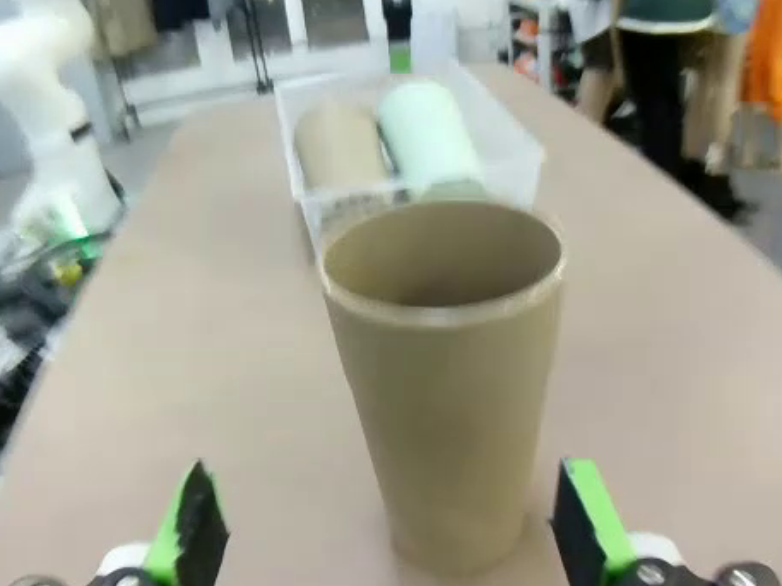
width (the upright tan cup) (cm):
7.1
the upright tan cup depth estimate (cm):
18.5
